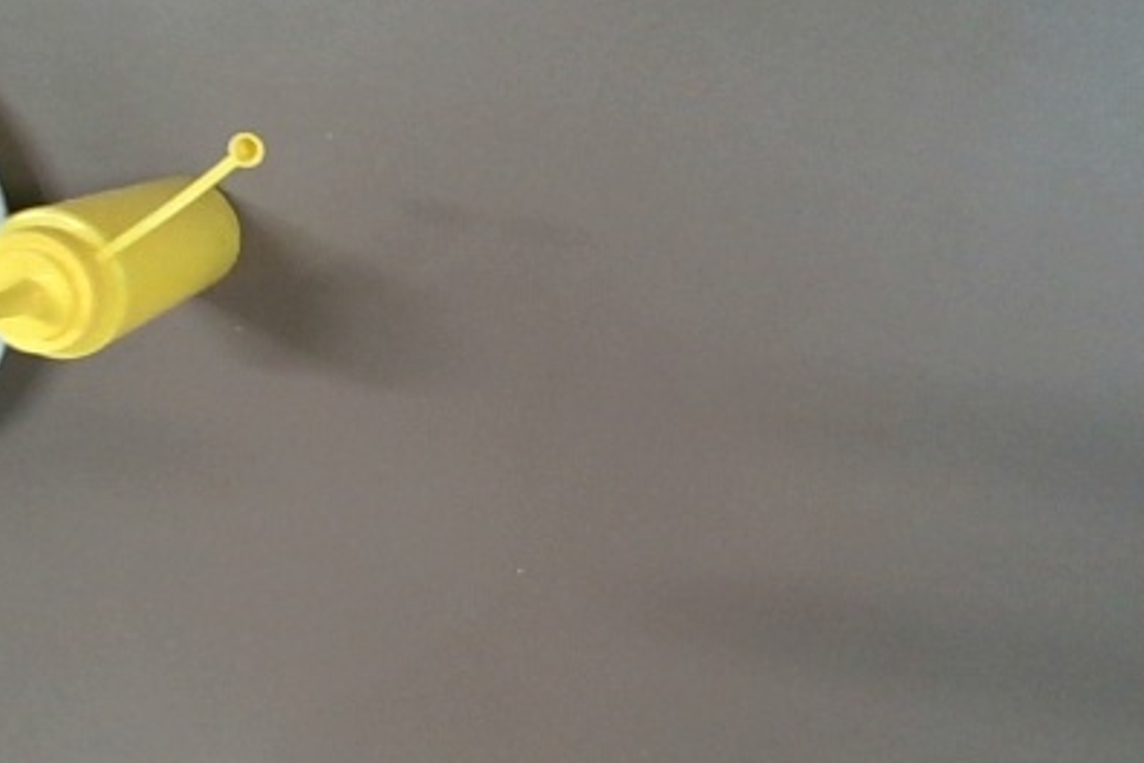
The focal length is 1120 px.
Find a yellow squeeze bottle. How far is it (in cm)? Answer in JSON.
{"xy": [73, 273], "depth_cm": 33.9}
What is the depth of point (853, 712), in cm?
51.8
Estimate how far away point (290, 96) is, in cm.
45.2
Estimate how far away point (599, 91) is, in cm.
43.8
